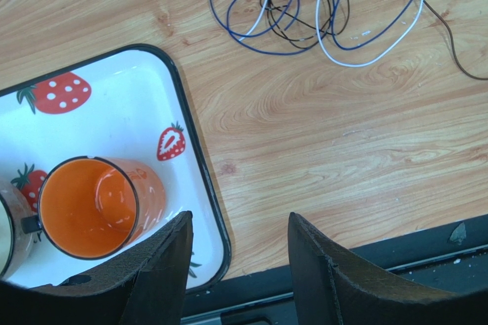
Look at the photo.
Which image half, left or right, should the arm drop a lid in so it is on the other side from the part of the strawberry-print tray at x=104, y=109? right
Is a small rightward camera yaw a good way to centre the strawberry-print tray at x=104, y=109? no
